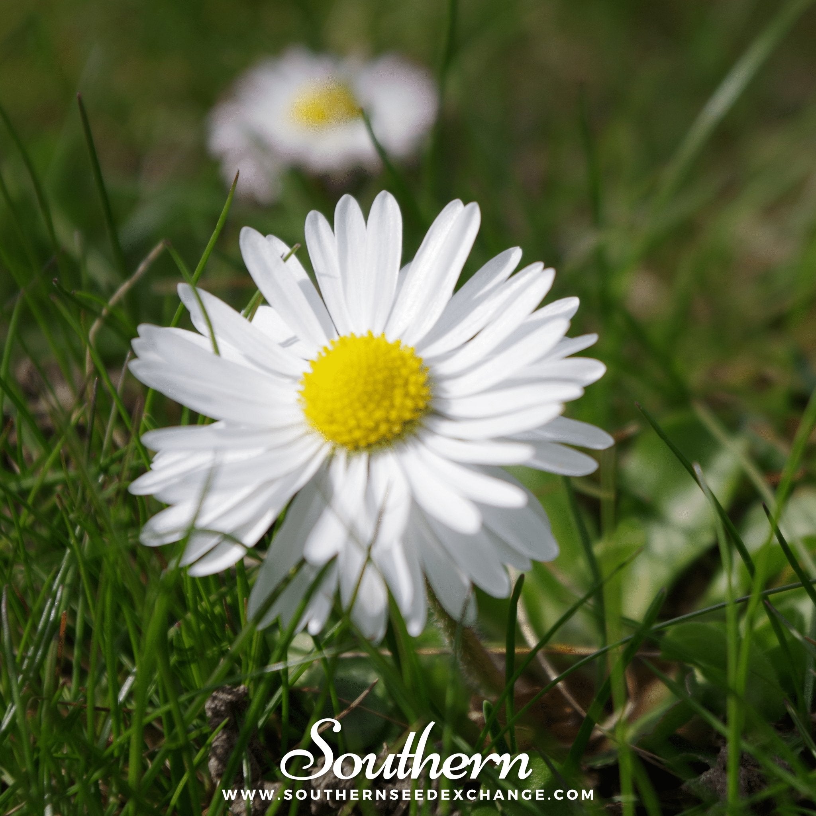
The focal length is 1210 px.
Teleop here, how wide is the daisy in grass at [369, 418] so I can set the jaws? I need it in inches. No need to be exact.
about 1 inch
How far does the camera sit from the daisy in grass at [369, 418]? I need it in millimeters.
about 60 millimeters
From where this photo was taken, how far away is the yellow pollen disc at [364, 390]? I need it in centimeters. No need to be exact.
about 6 centimeters
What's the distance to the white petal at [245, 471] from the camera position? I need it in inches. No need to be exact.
about 2 inches
